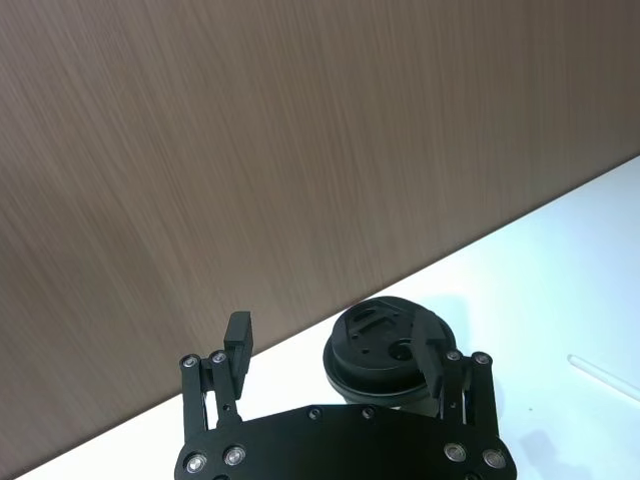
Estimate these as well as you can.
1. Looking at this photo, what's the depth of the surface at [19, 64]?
Roughly 0.292 m
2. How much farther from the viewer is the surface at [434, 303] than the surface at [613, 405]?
Roughly 0.157 m
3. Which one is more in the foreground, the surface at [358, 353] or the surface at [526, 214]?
The surface at [358, 353]
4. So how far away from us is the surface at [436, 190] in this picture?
Roughly 0.499 m
